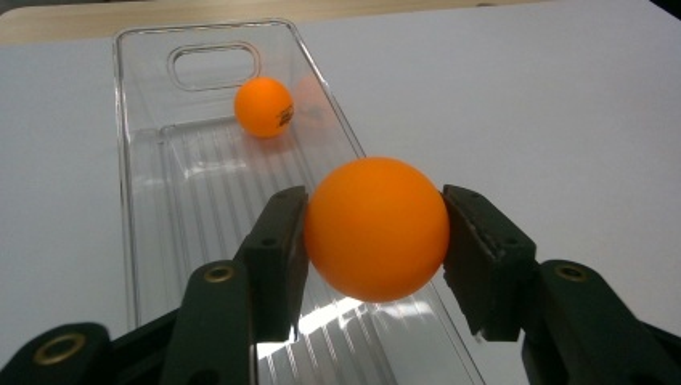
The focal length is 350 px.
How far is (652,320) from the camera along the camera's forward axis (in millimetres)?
216

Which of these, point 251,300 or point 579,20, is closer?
point 251,300

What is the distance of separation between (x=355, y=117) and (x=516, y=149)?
0.445ft

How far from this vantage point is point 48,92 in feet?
0.817

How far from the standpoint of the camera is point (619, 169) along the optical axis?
292 millimetres

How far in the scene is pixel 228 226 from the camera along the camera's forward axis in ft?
0.690

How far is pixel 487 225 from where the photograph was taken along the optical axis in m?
0.076

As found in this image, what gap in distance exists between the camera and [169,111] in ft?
0.827

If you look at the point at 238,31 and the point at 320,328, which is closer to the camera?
the point at 320,328

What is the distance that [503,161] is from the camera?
10.89 inches

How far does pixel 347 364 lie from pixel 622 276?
195 mm

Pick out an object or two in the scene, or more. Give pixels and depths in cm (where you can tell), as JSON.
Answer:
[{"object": "clear plastic tray", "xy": [199, 193]}, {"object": "orange ball", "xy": [373, 230], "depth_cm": 7.1}]

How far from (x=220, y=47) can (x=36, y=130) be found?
13.8 cm

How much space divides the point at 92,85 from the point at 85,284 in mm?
157

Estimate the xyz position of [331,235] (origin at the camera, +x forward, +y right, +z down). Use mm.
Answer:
(76, -2, 9)

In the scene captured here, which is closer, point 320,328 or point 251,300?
point 251,300

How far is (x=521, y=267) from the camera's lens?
0.068 m

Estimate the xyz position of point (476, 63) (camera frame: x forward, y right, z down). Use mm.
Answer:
(349, 136, -130)
